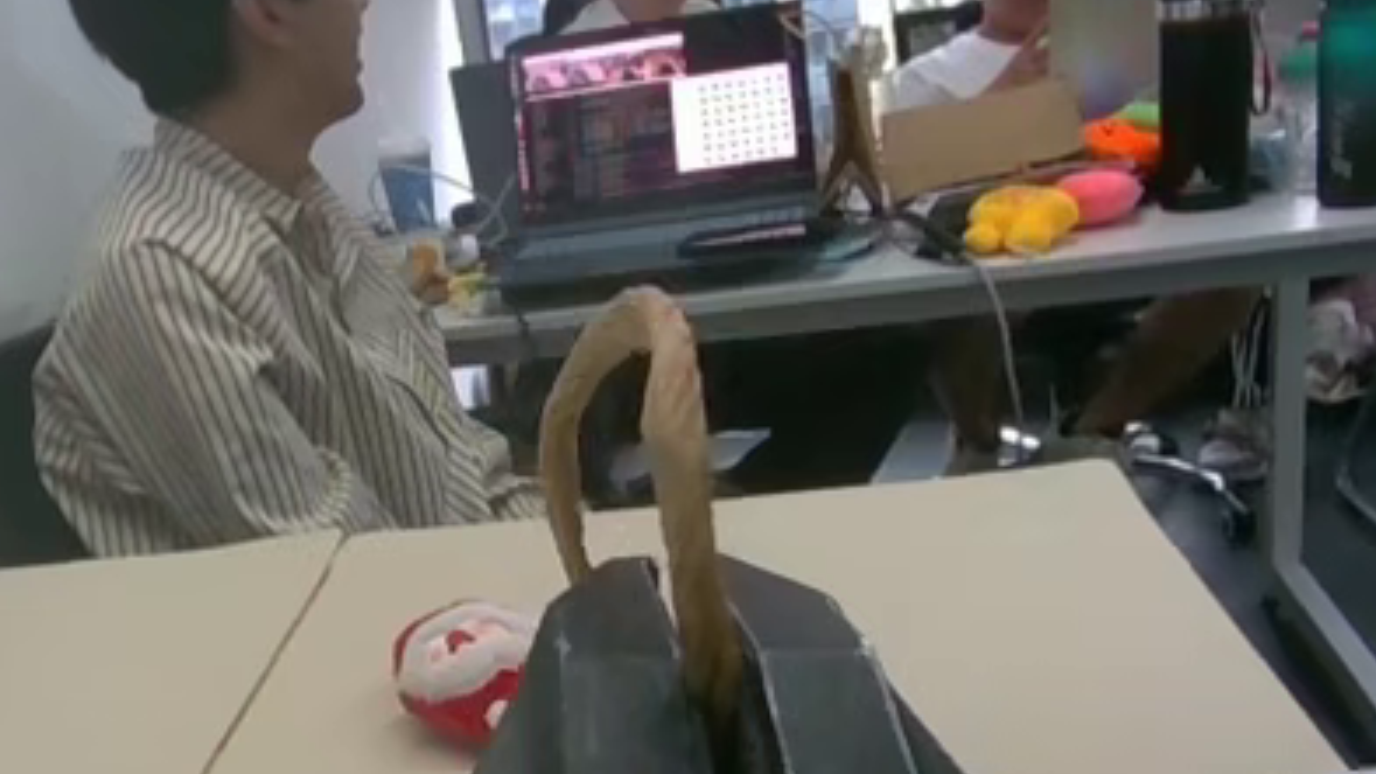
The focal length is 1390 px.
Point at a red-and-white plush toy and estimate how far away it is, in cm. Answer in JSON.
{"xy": [460, 663], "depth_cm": 55.4}
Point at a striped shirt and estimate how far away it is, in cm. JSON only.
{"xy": [243, 376], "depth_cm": 91.6}
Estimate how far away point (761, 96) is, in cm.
134.2
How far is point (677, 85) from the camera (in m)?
1.36
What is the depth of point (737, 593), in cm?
8.2
